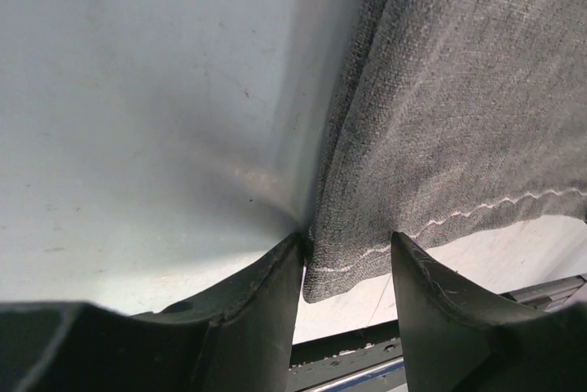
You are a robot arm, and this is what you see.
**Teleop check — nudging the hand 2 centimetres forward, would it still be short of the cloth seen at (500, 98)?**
yep

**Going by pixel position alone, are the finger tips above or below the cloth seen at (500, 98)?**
below

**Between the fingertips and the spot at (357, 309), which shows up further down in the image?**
the spot at (357, 309)

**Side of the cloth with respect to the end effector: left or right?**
right

